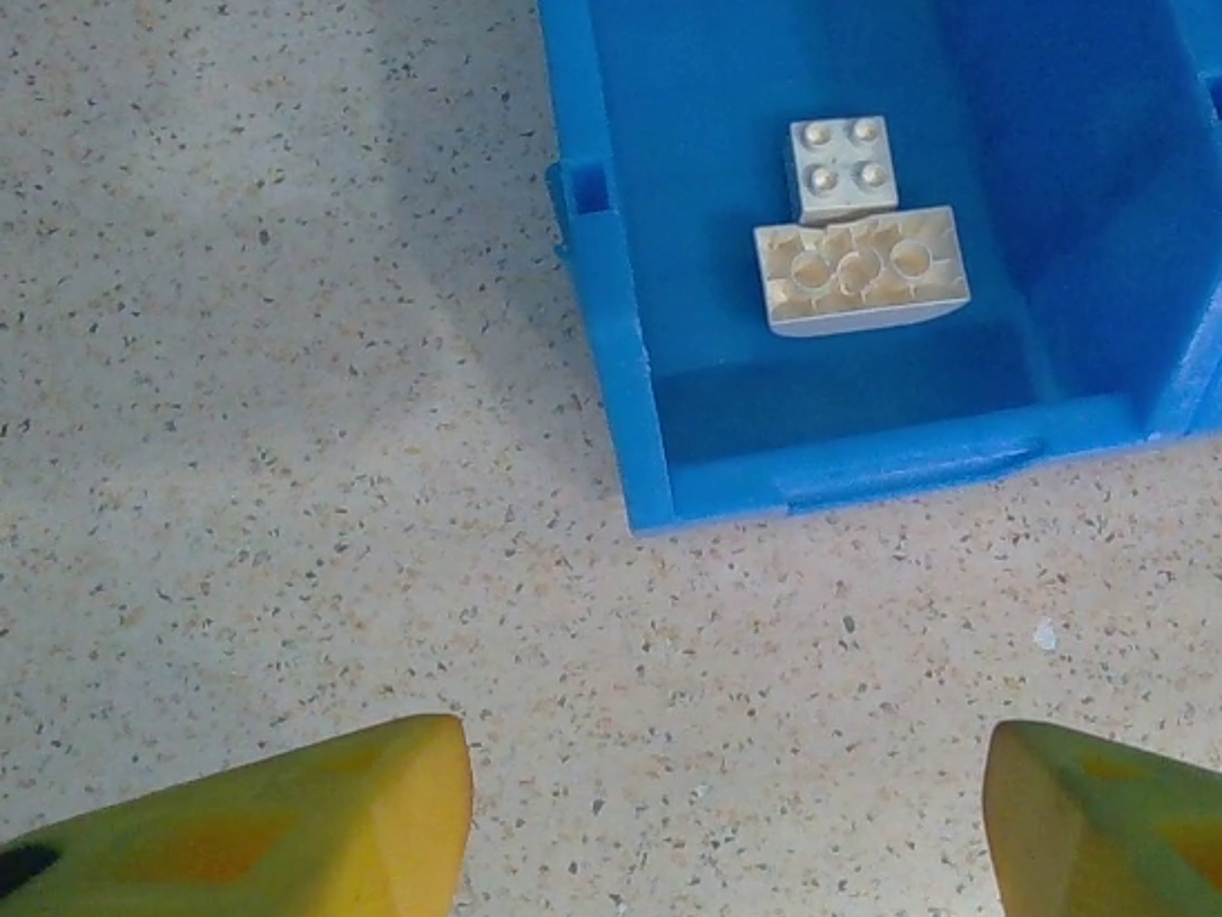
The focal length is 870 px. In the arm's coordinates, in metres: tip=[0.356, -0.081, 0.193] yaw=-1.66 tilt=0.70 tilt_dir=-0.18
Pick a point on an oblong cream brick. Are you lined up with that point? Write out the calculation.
Oblong cream brick: at (861, 268)
Spot straight below the gripper: (686, 688)
Offset right in the image ≈ 0.053 m
Offset up in the image ≈ 0.128 m
Image right, in the arm's axes = (cos(yaw), sin(yaw)) = (cos(-1.66), sin(-1.66)) = (-0.089, -0.996)
Image up, in the arm's axes = (-sin(yaw), cos(yaw)) = (0.996, -0.089)
Move = offset right × image right + offset up × image up = 0.053 × (-0.089, -0.996) + 0.128 × (0.996, -0.089) = (0.123, -0.064) m
New position = tip + move = (0.356, -0.081) + (0.123, -0.064) = (0.479, -0.145) m
Length of the move = √(0.123² + (-0.064)²) = 0.139 m
Lined up (within 0.02 m)? 0.139 ≥ 0.02, so no
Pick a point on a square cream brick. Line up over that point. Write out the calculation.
Square cream brick: at (841, 163)
Spot straight below the gripper: (686, 688)
Offset right in the image ≈ 0.047 m
Offset up in the image ≈ 0.165 m
Image right, in the arm's axes = (cos(yaw), sin(yaw)) = (cos(-1.66), sin(-1.66)) = (-0.089, -0.996)
Image up, in the arm's axes = (-sin(yaw), cos(yaw)) = (0.996, -0.089)
Move = offset right × image right + offset up × image up = 0.047 × (-0.089, -0.996) + 0.165 × (0.996, -0.089) = (0.160, -0.061) m
New position = tip + move = (0.356, -0.081) + (0.160, -0.061) = (0.516, -0.142) m
Length of the move = √(0.160² + (-0.061)²) = 0.171 m
Lined up to begin with (within 0.02 m)? 0.171 ≥ 0.02, so no
